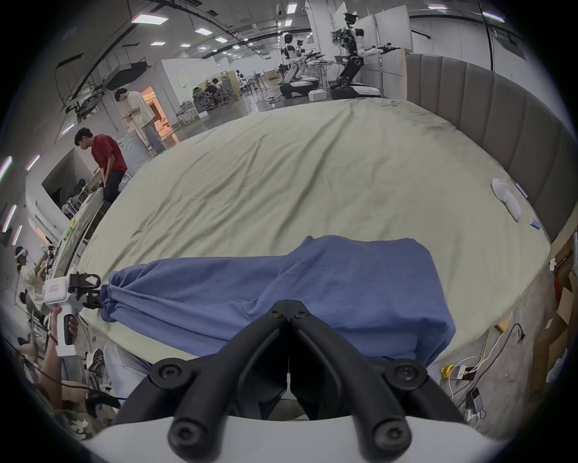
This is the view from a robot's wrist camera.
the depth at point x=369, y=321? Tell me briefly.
13.9 cm or so.
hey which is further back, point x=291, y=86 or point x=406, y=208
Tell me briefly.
Point x=291, y=86 is farther.
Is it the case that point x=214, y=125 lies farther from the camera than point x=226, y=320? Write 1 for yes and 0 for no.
1
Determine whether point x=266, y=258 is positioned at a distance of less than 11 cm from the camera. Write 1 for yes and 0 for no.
0
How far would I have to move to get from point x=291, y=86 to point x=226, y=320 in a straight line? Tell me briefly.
Somewhere around 414.2 cm.
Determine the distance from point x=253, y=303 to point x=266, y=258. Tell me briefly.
Straight line: 6.1 cm.
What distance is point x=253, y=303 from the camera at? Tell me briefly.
Its depth is about 18.7 cm.
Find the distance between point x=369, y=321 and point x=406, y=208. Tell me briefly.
Approximately 20.7 cm.
